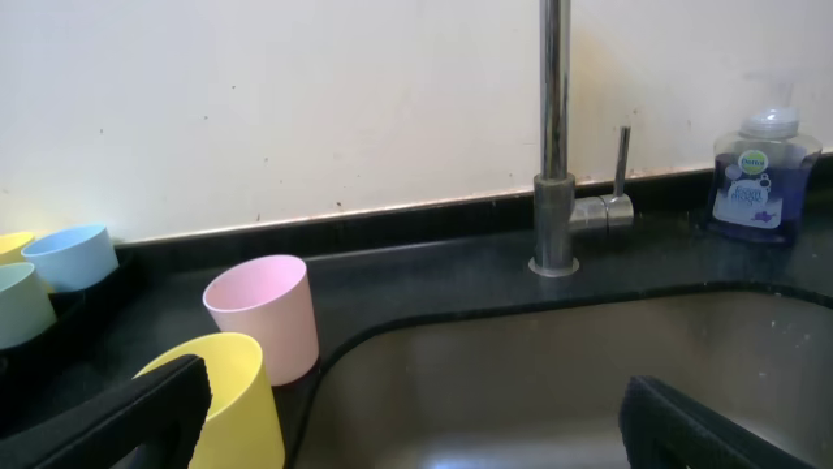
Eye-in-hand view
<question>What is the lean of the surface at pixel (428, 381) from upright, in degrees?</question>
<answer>~7°</answer>
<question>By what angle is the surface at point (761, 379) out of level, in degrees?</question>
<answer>~75°</answer>
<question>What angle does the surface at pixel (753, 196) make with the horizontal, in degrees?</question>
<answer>~87°</answer>
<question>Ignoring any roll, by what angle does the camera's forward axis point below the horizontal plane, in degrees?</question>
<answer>~26°</answer>
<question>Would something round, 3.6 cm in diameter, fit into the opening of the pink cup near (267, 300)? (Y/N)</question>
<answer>Y</answer>
